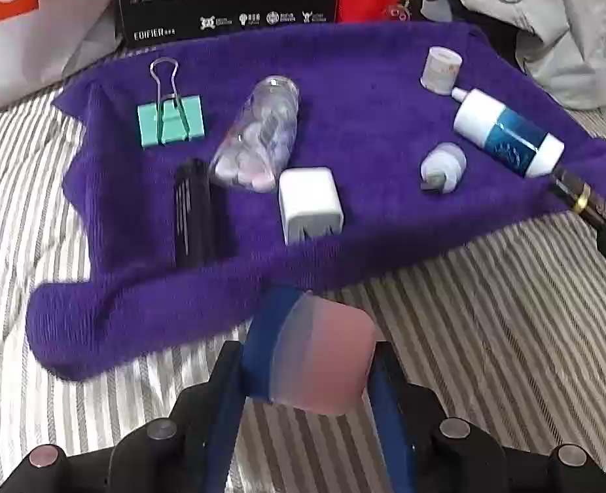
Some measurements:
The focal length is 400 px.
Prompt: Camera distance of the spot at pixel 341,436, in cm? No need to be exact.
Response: 15cm

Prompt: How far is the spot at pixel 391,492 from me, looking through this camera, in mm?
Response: 135mm

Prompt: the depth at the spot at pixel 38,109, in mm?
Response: 277mm

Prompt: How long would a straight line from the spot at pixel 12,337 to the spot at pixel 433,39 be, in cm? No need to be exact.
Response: 40cm

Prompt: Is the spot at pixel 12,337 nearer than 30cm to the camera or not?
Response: Yes

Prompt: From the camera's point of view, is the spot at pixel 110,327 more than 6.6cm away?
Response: Yes

